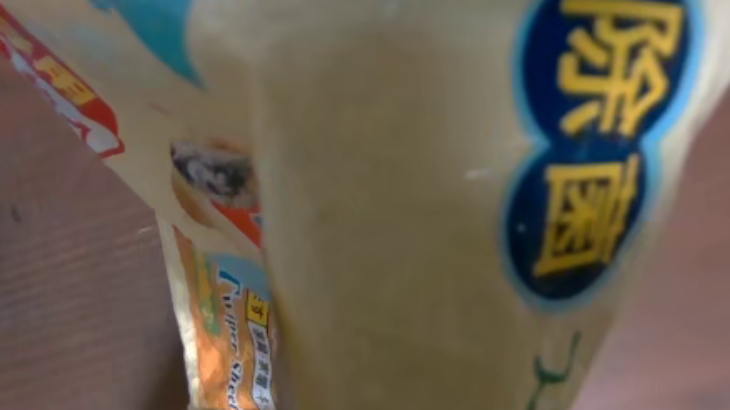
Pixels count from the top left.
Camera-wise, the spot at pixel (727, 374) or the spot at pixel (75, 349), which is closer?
the spot at pixel (75, 349)
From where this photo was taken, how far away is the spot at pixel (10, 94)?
17.2cm
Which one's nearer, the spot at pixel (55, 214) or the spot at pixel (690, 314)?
the spot at pixel (55, 214)
